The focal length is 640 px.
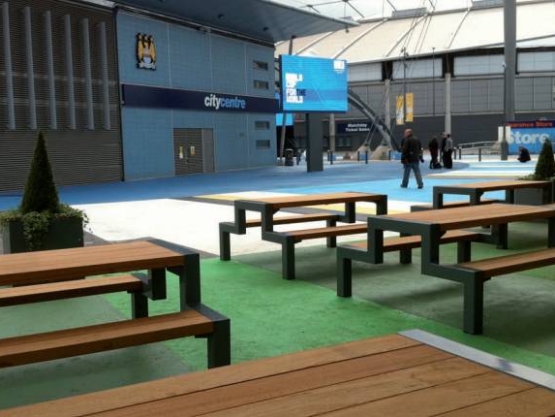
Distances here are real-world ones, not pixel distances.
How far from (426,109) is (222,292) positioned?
61.8 meters

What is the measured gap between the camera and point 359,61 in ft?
207

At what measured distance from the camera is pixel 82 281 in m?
4.76

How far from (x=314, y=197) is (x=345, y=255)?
219cm

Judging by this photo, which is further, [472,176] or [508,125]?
[508,125]

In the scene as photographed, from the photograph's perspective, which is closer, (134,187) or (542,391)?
(542,391)

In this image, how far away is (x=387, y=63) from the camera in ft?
210

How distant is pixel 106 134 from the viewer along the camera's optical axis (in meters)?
25.9

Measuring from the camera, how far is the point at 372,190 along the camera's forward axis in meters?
18.4

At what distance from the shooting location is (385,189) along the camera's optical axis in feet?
60.8

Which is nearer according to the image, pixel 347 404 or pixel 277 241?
pixel 347 404

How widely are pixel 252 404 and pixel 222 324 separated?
155 centimetres

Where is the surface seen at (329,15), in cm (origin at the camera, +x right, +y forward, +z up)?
(316, 3871, 1168)

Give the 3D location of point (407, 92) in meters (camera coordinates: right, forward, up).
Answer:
(12.75, 63.09, 11.38)

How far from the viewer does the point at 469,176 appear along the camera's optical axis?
71.8 feet

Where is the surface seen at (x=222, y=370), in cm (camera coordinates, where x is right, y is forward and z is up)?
(-20, 229, -58)

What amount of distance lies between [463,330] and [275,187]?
16.3 meters

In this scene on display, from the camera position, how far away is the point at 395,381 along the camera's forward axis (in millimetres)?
2161

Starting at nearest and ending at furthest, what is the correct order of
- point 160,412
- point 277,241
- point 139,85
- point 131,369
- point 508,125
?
point 160,412 < point 131,369 < point 277,241 < point 139,85 < point 508,125

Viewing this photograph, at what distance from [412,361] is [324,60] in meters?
32.1

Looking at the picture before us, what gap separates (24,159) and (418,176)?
13584 millimetres

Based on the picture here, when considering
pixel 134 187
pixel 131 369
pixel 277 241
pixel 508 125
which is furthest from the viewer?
pixel 508 125

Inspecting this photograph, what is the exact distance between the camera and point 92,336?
132 inches
